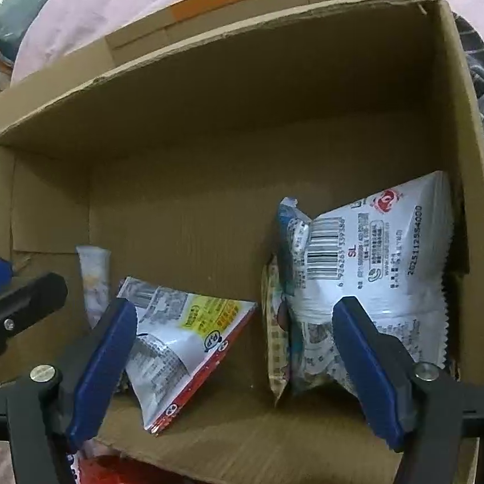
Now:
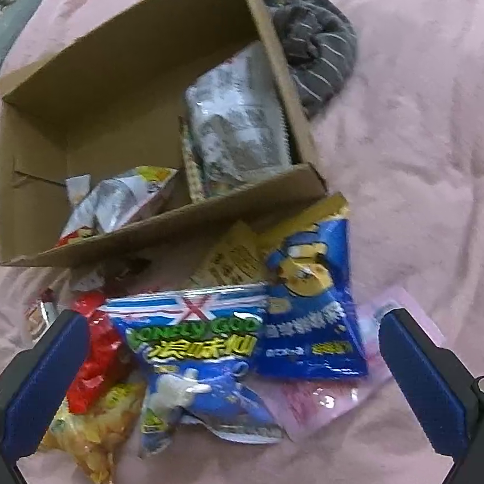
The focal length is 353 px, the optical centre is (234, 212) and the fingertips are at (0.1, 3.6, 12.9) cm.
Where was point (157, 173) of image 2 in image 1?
[219, 316]
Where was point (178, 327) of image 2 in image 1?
out of view
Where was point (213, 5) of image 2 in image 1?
[364, 57]
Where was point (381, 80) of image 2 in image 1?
out of view
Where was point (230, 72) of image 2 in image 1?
[383, 233]
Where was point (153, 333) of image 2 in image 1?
out of view
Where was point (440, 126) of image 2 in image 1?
out of view
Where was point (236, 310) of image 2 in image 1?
out of view
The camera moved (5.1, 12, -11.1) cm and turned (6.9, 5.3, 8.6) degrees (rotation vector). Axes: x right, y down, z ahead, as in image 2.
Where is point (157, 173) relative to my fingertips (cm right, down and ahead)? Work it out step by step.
In image 1: (219, 316)
Lens distortion: small
Corrected for the turn = (219, 316) rotated by (-6.9, -5.3, -8.6) degrees = (205, 369)
Shift in y = 369 - 173 = 196 px
Pixels from centre = 369 - 212 = 157 px
Depth = (focal length * move down - pixels from centre * move ahead) / shift = (353 * 12 - 157 * (-11.1)) / 196 = (4236 - (-1742.7)) / 196 = 5978.7 / 196 = 30.5 cm
Right of the camera: about -6.8 cm
Down from the camera: about -3.5 cm
From the fingertips = (right, down, depth) - fingertips = (-6.8, -3.5, 30.5) - (0.1, 3.6, 12.9) = (-6.9, -7.1, 17.6) cm
Between the fingers? no
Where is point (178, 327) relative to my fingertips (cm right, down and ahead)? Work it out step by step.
In image 1: out of view, so can't triangulate
Estimated depth: about 20.0 cm
Right of the camera: about -3.3 cm
Down from the camera: about 6.8 cm
From the fingertips = (right, down, depth) - fingertips = (-3.3, 6.8, 20.0) - (0.1, 3.6, 12.9) = (-3.4, 3.2, 7.1) cm
Between the fingers? no
